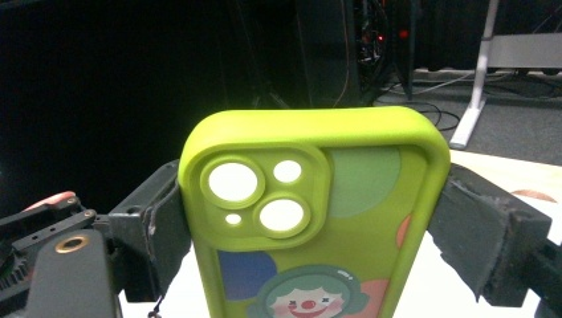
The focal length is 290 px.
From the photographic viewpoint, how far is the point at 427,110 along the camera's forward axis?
1.671 meters

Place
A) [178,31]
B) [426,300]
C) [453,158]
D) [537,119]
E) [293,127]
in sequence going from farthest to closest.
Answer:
[537,119]
[178,31]
[453,158]
[426,300]
[293,127]

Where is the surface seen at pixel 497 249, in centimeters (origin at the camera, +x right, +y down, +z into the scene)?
(5.0, 2.1, 6.6)

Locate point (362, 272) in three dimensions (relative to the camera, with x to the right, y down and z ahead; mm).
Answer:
(27, 37, 93)

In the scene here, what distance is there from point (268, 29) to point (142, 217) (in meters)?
1.591

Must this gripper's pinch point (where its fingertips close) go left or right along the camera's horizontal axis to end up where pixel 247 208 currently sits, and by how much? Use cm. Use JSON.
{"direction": "left", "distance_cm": 1.8}

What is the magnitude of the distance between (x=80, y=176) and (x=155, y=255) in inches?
43.04

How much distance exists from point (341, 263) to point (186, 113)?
51.79 inches

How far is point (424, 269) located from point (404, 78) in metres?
1.560

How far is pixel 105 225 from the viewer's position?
0.705 feet

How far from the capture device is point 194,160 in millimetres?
71

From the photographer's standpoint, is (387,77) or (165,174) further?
(387,77)

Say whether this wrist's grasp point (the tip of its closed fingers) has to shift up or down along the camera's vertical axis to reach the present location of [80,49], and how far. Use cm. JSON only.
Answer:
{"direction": "up", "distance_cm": 34.4}

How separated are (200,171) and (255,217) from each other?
0.019 metres

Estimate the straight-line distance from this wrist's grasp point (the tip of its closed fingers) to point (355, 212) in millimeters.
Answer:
34

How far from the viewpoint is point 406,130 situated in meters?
0.072

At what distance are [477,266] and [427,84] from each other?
2.106 m

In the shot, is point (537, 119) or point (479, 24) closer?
point (537, 119)

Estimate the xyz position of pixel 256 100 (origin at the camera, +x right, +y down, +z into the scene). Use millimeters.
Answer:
(-138, -333, 1648)

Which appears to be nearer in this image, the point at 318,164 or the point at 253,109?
the point at 318,164

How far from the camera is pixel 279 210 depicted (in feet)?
0.256

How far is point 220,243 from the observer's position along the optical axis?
0.083m

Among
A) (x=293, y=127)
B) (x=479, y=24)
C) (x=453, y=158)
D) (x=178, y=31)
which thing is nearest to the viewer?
(x=293, y=127)

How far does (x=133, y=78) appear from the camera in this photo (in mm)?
1059

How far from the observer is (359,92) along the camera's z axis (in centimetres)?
166.0

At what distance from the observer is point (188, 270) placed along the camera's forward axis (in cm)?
35.9

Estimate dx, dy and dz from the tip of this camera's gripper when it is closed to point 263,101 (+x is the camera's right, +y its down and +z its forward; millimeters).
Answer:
(-108, -330, 1526)
